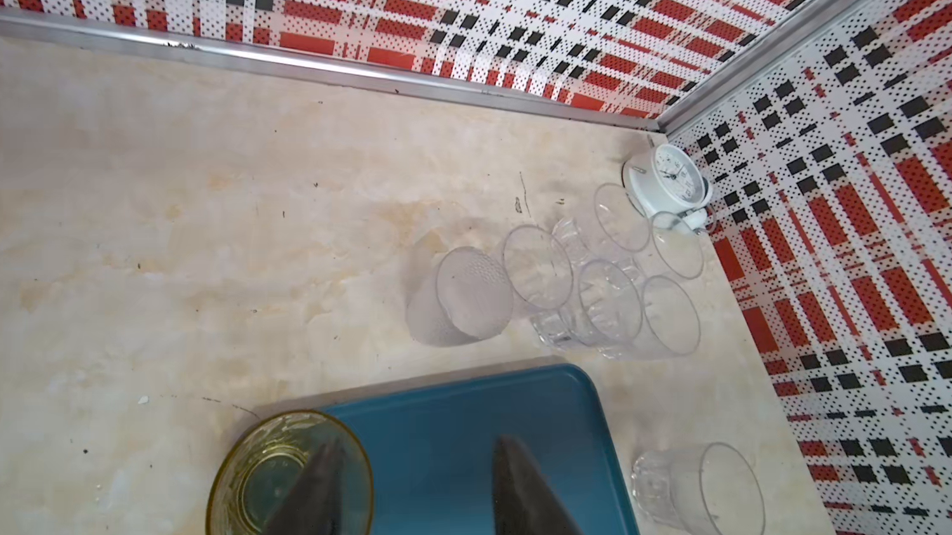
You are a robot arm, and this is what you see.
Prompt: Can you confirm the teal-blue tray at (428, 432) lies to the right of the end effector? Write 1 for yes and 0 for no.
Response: 1

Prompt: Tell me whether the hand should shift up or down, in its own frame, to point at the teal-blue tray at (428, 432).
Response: down

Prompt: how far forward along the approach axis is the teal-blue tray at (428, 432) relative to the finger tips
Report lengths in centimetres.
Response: 21.1

